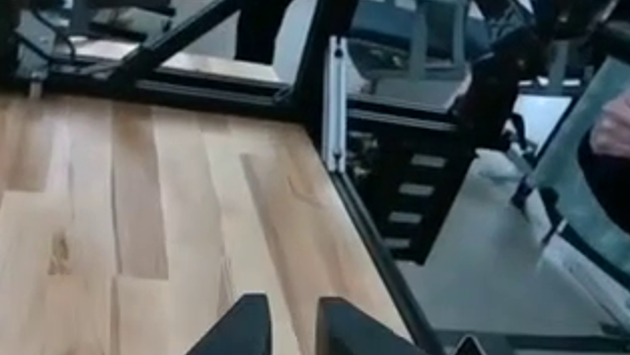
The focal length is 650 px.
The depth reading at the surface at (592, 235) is 2.71 metres.
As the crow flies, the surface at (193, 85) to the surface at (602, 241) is 2.27 metres.
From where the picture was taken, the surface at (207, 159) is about 0.69 metres away.
